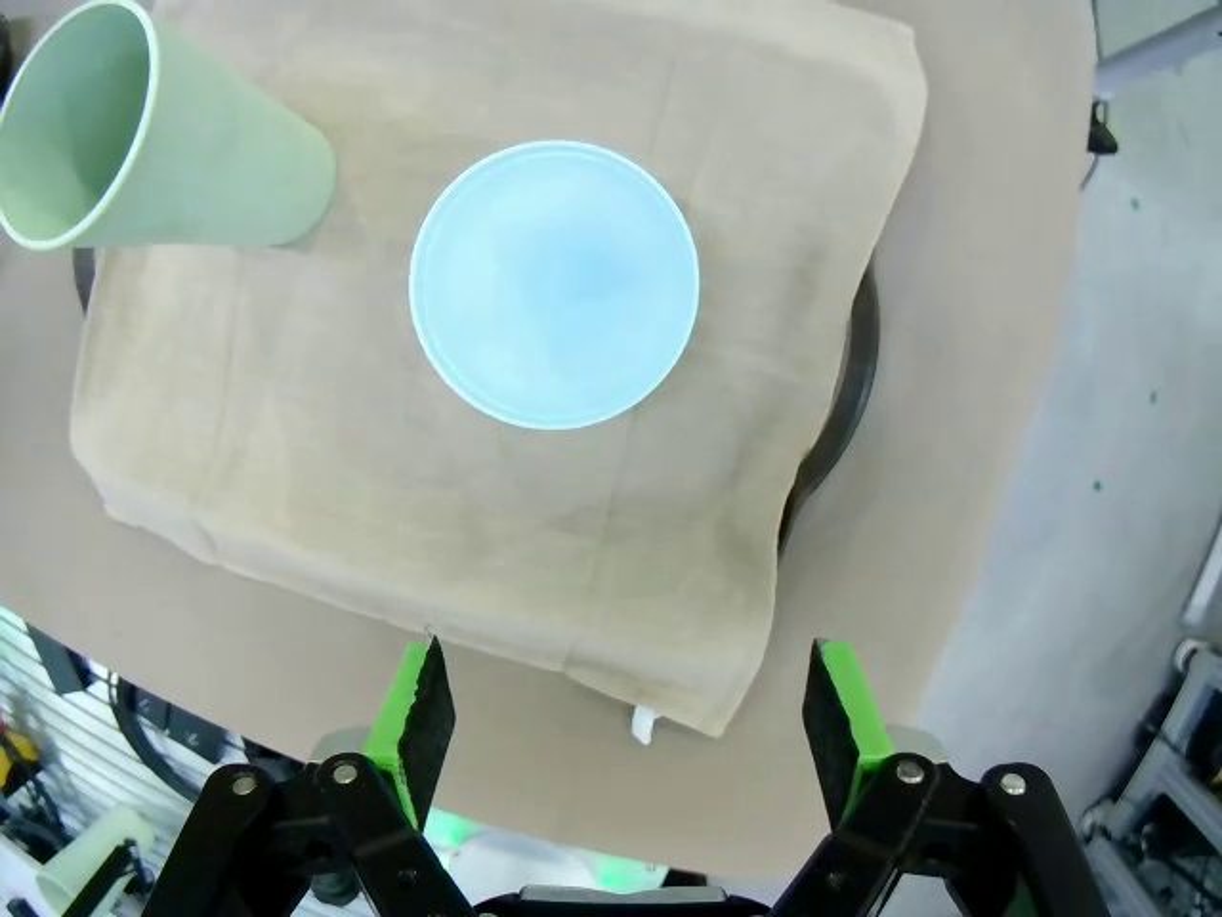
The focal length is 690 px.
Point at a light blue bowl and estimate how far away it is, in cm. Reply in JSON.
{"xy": [554, 277], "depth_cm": 26.0}
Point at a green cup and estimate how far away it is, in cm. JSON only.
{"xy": [138, 142], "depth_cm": 14.8}
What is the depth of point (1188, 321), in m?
1.13
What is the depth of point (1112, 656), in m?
1.30
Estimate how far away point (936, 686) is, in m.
1.33
